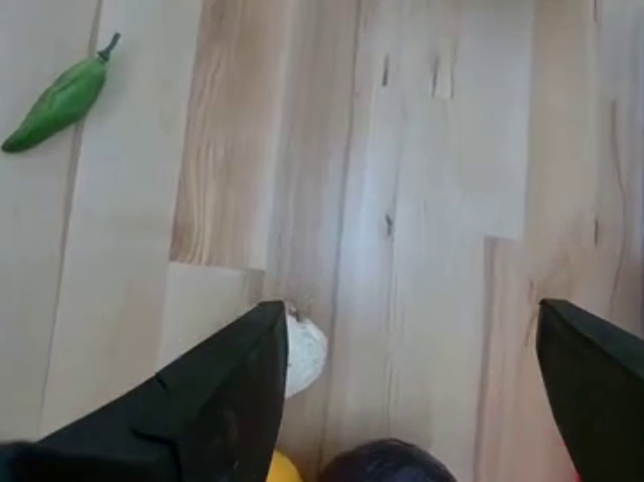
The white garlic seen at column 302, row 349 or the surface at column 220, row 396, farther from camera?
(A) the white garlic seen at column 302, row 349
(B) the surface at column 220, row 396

A

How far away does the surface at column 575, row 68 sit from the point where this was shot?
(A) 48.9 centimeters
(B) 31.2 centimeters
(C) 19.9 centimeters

B

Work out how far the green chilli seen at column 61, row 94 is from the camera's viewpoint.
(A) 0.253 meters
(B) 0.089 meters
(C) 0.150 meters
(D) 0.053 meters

A

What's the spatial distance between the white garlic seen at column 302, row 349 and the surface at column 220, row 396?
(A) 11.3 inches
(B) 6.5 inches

B

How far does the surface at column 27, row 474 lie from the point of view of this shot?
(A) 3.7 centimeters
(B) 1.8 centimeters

A

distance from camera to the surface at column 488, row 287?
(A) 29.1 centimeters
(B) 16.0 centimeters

A

